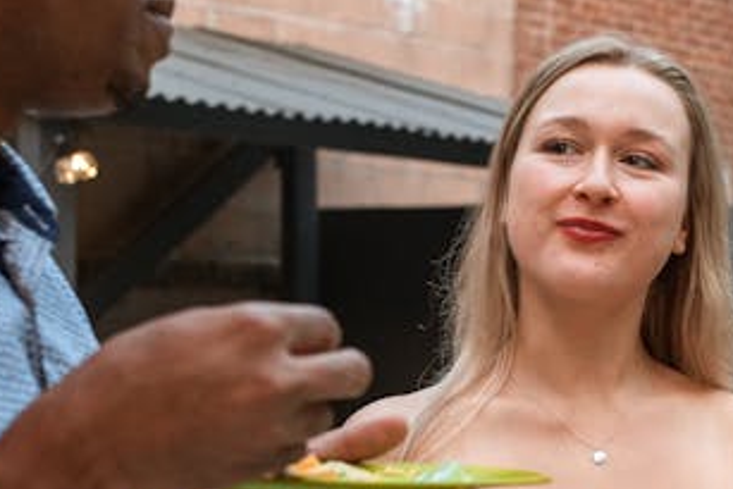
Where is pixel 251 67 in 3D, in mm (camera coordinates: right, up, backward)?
(-523, 805, -8653)

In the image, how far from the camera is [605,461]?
2516mm

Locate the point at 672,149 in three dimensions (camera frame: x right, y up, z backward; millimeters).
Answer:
(419, 131, -2629)

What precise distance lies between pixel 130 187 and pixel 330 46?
4.65ft

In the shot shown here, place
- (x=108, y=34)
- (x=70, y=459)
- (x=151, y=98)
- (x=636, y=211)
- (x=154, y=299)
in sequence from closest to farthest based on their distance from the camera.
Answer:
(x=70, y=459), (x=108, y=34), (x=636, y=211), (x=151, y=98), (x=154, y=299)

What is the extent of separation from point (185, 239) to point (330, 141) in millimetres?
2277

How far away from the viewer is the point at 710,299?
108 inches

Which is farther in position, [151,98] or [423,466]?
[151,98]

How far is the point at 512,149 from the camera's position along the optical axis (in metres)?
2.74

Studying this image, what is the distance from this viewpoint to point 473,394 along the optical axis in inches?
105

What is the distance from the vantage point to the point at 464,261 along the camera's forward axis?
2.89 meters

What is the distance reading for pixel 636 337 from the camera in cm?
273

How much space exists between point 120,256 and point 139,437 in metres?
8.47

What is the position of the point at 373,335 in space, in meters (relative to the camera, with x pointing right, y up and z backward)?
(0.04, -0.49, -10.19)

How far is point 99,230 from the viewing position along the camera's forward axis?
9891mm

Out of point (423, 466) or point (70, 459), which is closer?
point (70, 459)

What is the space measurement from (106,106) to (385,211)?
8.80 metres

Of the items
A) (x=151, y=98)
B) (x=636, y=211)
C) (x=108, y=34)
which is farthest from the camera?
(x=151, y=98)

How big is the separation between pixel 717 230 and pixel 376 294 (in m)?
7.39

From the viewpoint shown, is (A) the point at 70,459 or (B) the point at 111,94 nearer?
(A) the point at 70,459

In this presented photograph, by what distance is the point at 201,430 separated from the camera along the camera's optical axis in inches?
44.6

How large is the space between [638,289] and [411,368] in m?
7.30

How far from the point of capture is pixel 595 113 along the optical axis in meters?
2.61
